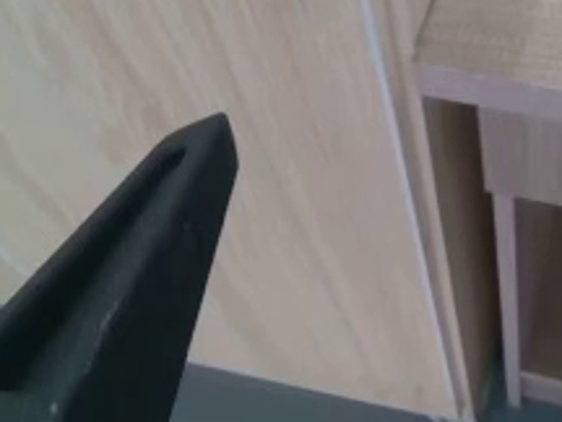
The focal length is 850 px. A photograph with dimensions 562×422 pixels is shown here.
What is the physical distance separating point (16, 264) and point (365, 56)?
614mm

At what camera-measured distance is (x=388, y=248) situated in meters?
0.61

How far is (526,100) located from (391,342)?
417 millimetres

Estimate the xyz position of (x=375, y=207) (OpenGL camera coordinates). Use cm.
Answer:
(6.2, 0.2, -55.7)

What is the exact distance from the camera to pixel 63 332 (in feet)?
0.32

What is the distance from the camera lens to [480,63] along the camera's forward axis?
419mm

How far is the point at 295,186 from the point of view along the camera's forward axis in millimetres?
571

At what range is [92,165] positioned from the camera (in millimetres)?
647

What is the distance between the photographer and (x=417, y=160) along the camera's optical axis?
505 mm

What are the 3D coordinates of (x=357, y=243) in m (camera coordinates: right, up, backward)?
(0.056, -0.024, -0.622)

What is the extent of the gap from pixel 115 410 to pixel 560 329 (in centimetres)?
91.1

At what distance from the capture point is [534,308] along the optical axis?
921 millimetres

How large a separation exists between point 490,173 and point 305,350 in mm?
430

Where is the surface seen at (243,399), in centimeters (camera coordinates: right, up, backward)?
(-4.3, -24.1, -114.1)

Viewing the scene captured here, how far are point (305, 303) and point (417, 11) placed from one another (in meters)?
0.40

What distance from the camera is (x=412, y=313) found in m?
0.71

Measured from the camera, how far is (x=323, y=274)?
0.70m
